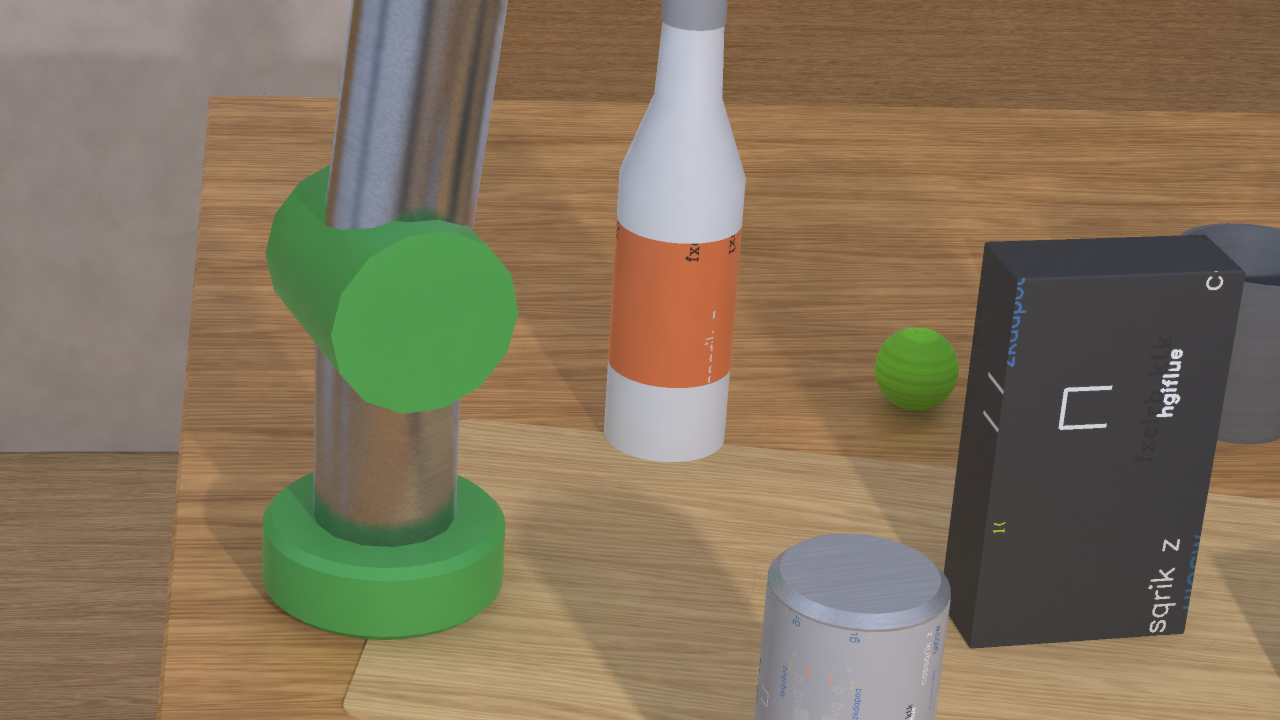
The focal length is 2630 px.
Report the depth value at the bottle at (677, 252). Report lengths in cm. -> Maybe 123.1 cm.
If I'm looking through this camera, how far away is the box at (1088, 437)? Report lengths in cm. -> 110.1 cm, roughly.
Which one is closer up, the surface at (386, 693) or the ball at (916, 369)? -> Closer: the surface at (386, 693)
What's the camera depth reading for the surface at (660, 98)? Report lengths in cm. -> 122.1 cm, roughly.
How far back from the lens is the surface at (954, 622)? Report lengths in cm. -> I'd estimate 115.2 cm.
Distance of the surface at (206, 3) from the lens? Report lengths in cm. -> 251.1 cm from the camera.
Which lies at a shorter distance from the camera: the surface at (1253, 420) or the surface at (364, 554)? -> It's the surface at (364, 554).
